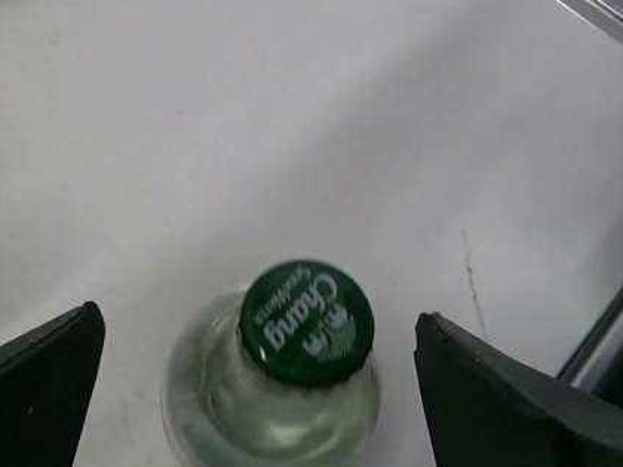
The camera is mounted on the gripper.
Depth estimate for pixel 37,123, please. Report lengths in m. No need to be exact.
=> 0.31
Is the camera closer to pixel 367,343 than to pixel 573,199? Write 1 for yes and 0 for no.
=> 1
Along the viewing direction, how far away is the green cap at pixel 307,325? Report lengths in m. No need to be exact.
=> 0.11
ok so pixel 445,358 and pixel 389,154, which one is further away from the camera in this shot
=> pixel 389,154
